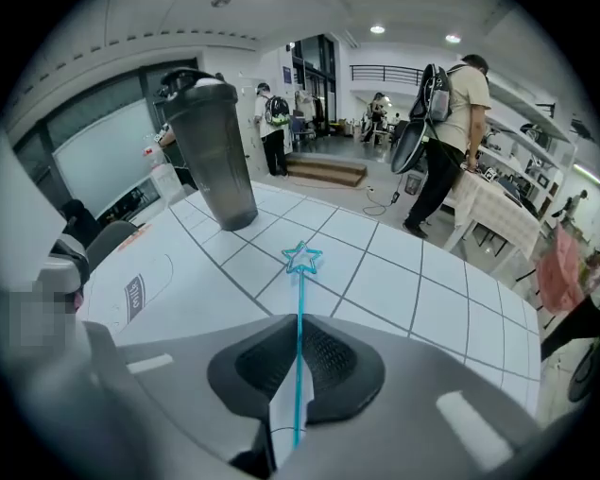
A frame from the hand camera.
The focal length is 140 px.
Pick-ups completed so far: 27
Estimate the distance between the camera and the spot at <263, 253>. 7.0 in
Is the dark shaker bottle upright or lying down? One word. Upright
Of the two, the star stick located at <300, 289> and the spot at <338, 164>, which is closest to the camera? the star stick located at <300, 289>
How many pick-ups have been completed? So far, 27 pick-ups have been completed.
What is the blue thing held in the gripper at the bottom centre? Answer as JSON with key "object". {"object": "star-tipped stick"}
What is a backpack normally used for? It is used for carrying belongings on one's back.
